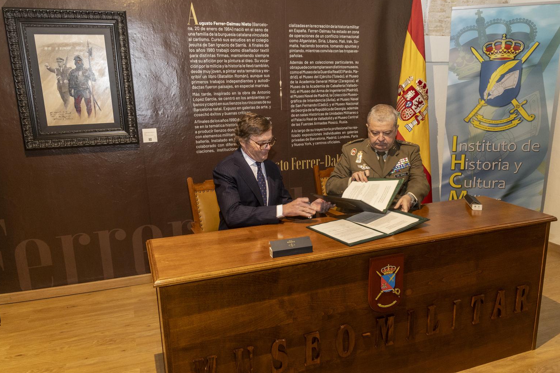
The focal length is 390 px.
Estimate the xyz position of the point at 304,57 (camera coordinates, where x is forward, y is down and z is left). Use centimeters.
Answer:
(369, -122, -24)

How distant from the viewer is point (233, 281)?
170 cm

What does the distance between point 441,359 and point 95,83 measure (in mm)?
3219

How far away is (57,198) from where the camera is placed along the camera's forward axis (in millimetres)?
3290

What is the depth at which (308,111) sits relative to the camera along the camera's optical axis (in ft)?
12.5

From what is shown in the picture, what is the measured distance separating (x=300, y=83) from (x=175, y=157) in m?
1.36

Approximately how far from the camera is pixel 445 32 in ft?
13.8

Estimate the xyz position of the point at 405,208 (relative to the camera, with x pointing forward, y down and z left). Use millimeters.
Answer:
(2434, 138, -784)

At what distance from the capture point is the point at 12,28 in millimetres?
2930

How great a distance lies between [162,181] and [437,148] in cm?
303

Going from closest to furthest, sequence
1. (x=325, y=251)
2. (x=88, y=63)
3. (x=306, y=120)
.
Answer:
(x=325, y=251) → (x=88, y=63) → (x=306, y=120)

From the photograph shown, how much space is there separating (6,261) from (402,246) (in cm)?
322

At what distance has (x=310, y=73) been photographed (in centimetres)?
374

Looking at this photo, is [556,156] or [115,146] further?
[556,156]

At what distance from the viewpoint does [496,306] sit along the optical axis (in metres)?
2.29

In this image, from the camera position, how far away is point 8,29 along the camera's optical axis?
9.58 feet

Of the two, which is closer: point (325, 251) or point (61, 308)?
point (325, 251)

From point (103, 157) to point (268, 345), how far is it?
7.63 feet

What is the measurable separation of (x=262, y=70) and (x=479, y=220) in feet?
7.44

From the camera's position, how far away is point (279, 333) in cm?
182

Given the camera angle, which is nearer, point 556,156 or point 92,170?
point 92,170

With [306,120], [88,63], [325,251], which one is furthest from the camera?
[306,120]

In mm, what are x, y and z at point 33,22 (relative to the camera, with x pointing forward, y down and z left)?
(2977, -1249, 1877)
